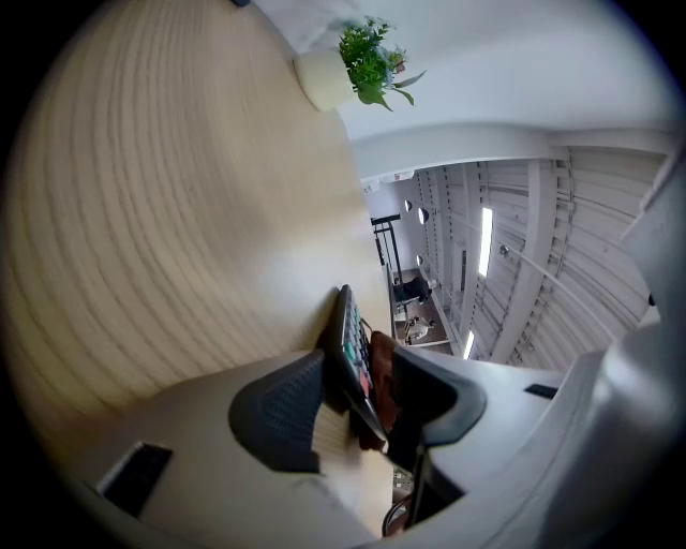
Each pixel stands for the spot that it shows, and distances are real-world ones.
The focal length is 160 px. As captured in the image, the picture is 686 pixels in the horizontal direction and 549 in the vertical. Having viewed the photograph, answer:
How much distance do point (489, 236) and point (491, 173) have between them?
52.49 inches

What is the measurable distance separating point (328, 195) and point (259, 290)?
0.191m

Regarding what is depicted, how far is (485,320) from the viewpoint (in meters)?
3.429

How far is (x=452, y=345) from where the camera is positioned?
419.7 cm

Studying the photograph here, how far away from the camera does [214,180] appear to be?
2.24 inches

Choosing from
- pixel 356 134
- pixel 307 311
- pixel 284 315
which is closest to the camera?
pixel 284 315

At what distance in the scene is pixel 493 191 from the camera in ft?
7.564

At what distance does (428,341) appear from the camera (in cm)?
450.3

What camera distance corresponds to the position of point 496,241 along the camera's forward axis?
2.613 metres

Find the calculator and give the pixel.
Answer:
[348,331]

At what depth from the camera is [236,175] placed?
7.0 cm

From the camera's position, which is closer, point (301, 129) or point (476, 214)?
point (301, 129)

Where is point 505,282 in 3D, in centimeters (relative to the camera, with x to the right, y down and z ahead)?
(300.7, 26.6, 252.6)

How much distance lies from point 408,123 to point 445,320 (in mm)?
5197

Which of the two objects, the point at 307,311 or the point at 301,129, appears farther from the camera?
the point at 301,129

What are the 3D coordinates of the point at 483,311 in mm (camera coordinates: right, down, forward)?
(3355, 1105, 3476)

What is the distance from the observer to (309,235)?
0.493 ft

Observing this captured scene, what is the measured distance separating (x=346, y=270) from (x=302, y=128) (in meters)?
0.215
